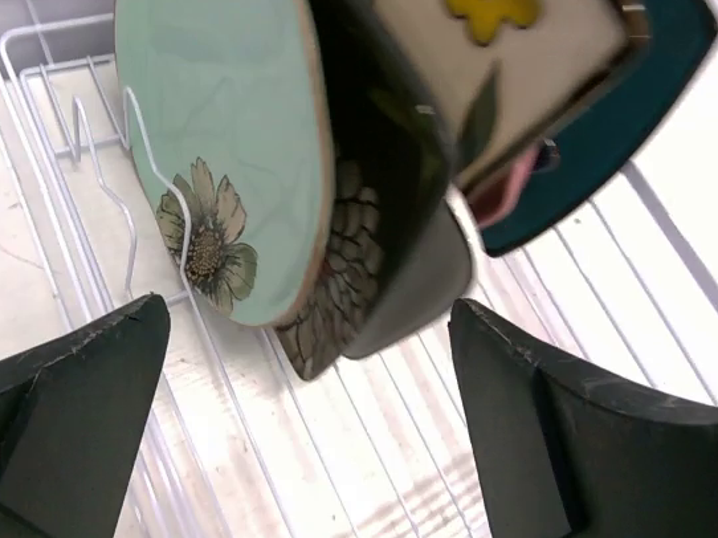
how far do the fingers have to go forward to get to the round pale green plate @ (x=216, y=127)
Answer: 101 millimetres
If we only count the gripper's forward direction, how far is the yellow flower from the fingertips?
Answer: 103 millimetres
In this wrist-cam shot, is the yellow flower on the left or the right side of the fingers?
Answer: right
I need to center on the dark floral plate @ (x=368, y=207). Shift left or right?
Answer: right
